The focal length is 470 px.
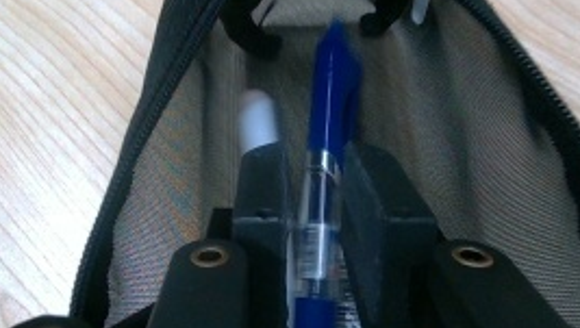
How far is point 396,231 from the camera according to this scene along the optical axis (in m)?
0.074

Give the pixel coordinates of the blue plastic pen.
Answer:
(318, 229)

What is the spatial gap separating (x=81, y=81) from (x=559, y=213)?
170 mm

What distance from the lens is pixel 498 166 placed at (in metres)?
0.154

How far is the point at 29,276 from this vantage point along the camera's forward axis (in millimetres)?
158

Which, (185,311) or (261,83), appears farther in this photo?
(261,83)

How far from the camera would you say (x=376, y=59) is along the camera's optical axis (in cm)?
17.2

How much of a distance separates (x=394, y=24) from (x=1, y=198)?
0.158 m

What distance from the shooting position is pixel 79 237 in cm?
16.1

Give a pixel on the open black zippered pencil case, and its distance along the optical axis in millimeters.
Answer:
[502,107], 161 millimeters

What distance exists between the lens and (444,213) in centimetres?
15.4

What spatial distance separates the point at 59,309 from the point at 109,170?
0.050 metres

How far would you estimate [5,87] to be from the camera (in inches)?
7.16

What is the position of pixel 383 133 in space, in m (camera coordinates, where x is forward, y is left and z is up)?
(0.163, -0.032, 0.010)

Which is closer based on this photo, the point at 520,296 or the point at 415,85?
the point at 520,296

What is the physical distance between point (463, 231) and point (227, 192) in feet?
0.254

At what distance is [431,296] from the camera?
0.071 meters

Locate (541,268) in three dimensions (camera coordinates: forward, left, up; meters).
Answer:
(0.135, -0.070, -0.029)

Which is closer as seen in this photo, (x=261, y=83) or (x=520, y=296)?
(x=520, y=296)
